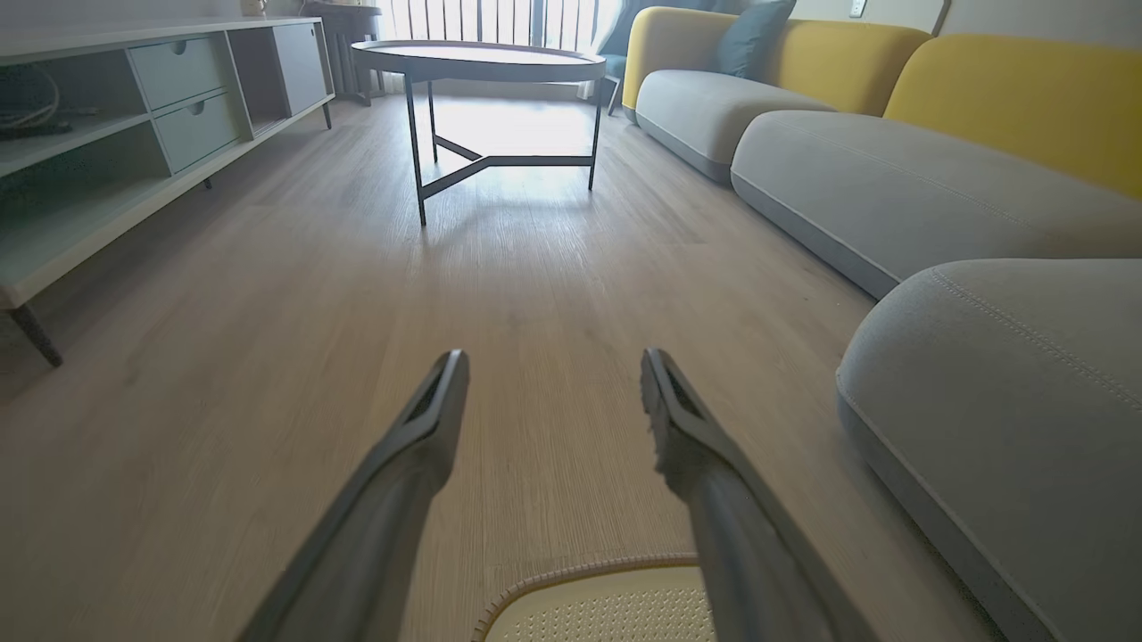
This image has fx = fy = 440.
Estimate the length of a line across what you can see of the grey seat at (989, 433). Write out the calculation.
Real span ≈ 41.5 cm
Endpoints: (989, 260), (989, 612)
Span in pixels = 612 - 260 = 352 px
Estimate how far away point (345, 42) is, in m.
2.63
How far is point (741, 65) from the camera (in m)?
2.22
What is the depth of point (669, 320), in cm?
100.2
